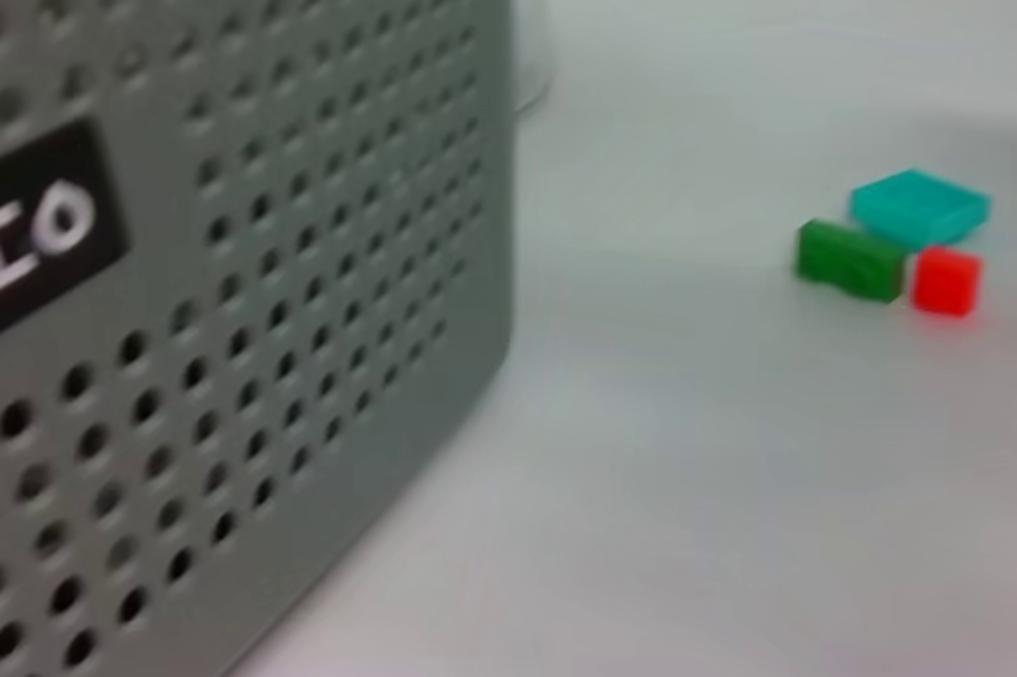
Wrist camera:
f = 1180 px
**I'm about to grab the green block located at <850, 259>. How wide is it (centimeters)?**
roughly 1.8 cm

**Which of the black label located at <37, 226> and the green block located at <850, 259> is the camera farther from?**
the green block

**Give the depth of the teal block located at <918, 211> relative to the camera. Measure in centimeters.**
roughly 37.6 cm

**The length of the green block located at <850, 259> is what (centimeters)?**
roughly 3.2 cm

